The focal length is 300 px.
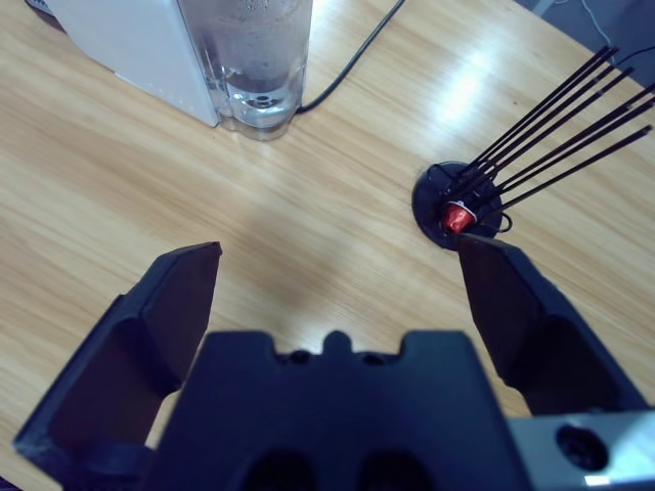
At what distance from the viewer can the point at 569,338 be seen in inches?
2.67

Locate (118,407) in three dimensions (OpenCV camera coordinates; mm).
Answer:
(-48, 33, 67)

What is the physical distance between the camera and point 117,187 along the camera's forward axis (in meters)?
0.31

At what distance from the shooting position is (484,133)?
389 mm

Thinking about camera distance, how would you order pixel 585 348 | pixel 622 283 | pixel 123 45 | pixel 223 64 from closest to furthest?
1. pixel 585 348
2. pixel 223 64
3. pixel 123 45
4. pixel 622 283

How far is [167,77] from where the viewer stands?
28.0cm

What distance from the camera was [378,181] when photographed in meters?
0.35

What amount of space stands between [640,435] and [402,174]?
343 millimetres

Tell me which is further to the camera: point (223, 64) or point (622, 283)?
point (622, 283)

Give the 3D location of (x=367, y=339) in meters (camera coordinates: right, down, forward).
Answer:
(0.033, 0.083, 0.316)

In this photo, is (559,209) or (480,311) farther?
(559,209)

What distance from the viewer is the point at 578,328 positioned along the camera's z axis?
0.216 feet

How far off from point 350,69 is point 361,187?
0.502 ft

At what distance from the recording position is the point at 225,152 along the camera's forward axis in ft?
1.08

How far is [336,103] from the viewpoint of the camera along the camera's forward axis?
1.192 feet

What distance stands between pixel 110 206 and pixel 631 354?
2.022 feet

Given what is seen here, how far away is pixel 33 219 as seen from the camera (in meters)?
0.29

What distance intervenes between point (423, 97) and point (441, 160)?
0.09 meters

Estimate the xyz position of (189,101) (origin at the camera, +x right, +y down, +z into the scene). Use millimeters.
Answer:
(-145, -157, 301)

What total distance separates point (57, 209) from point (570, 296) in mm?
568

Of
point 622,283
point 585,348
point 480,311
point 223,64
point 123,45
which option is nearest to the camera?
point 585,348

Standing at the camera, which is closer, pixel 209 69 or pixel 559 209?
pixel 209 69

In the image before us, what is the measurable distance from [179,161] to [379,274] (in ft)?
0.80
